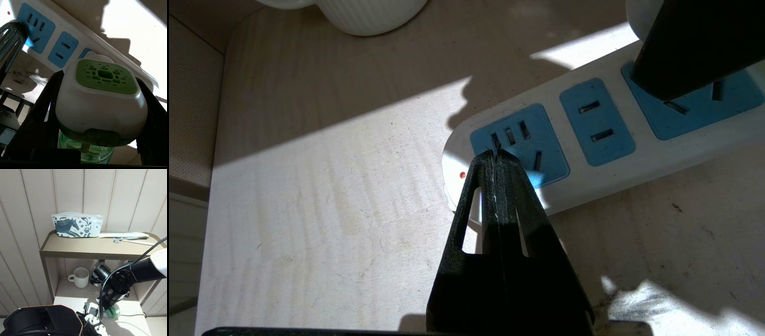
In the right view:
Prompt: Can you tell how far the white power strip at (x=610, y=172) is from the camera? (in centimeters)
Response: About 11.4cm.

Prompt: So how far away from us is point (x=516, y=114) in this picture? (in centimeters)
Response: About 12.8cm.

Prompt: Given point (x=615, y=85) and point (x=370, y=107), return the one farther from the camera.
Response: Point (x=370, y=107).

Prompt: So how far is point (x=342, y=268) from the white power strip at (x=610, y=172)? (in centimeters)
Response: About 14.5cm.

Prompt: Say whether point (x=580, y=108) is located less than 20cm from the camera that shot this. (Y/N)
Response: Y.

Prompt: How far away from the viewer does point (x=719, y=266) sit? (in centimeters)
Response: About 13.1cm.

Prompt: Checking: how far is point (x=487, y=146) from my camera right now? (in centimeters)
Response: About 12.9cm.

